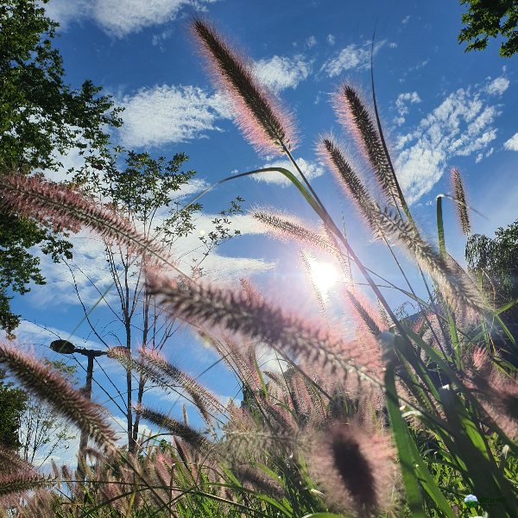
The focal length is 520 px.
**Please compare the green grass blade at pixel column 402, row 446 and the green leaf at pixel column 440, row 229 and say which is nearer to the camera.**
The green grass blade is in front.

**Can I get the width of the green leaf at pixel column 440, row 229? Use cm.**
roughly 0.7 cm

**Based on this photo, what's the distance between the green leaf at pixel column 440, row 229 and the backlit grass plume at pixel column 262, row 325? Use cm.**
The distance is about 27.9 cm.

